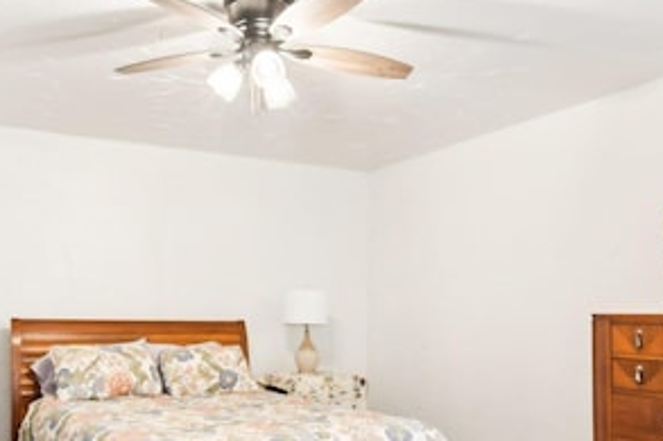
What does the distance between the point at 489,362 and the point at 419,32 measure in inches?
93.9

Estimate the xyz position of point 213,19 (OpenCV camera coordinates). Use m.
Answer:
(-0.42, -0.69, 2.47)

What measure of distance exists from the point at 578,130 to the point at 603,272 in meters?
0.86

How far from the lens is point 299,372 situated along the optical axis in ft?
16.9

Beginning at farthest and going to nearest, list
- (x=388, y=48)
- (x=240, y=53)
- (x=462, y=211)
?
(x=462, y=211)
(x=388, y=48)
(x=240, y=53)

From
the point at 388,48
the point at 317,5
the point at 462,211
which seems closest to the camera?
the point at 317,5

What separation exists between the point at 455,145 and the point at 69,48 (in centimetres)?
282

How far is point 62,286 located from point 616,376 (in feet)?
11.3

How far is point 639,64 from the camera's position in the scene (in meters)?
3.66

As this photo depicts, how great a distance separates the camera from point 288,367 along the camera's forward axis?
17.8 feet

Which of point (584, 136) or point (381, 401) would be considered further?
point (381, 401)

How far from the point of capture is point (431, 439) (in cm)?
299

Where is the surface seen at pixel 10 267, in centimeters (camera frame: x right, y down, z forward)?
(-214, 32, 440)

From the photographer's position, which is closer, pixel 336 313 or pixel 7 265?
pixel 7 265

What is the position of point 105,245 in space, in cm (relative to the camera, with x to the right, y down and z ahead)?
(-161, 18, 476)

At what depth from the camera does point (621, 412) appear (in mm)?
3183

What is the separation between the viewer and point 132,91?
12.7 feet

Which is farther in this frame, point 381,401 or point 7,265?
point 381,401

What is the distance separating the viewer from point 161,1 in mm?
2249

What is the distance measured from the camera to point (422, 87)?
3.91m

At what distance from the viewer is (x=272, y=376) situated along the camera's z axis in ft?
16.2

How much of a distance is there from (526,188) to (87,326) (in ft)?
9.90

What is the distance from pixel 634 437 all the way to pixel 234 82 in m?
2.35
